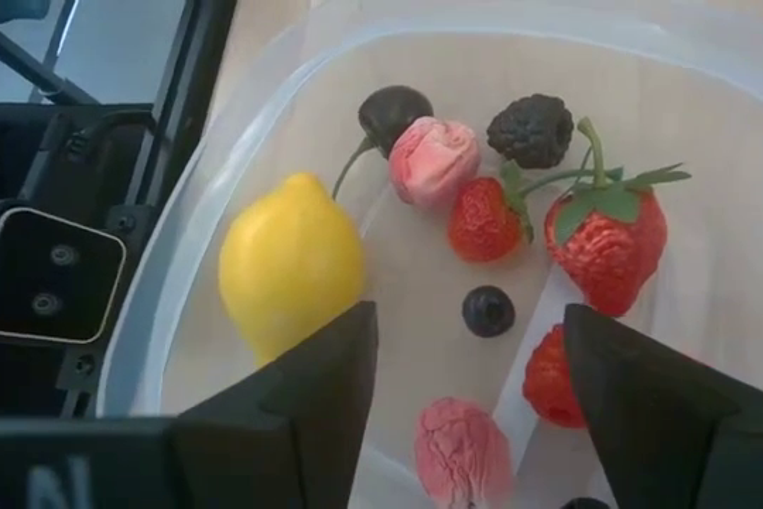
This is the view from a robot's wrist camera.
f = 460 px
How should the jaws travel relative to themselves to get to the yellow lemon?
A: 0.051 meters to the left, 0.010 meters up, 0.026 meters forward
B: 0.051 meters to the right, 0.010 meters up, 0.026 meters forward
A: 0.051 meters to the left, 0.010 meters up, 0.026 meters forward
